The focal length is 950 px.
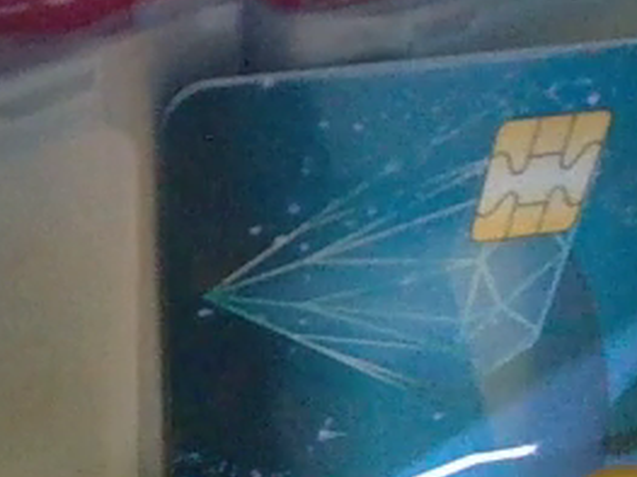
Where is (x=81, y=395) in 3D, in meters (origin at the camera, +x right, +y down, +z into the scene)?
(-0.017, 0.012, 0.067)

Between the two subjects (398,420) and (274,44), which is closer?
(274,44)

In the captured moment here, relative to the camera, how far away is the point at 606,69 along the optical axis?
0.067m

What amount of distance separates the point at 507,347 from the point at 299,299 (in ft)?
0.073

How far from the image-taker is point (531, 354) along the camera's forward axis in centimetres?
8.6

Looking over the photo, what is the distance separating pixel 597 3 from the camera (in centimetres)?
7.6

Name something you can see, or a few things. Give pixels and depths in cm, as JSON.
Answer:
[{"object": "blue credit card", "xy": [437, 291], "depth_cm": 7.6}]

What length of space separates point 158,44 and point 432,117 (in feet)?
0.064

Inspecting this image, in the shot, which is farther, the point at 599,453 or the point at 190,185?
the point at 599,453

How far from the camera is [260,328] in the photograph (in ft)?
0.236

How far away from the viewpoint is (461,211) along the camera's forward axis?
0.072 metres

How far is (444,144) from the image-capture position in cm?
6.7

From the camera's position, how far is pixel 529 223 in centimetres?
7.5

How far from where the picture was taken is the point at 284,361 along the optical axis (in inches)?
2.96

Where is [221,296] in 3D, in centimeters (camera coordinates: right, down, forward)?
(-0.7, 0.4, 6.8)
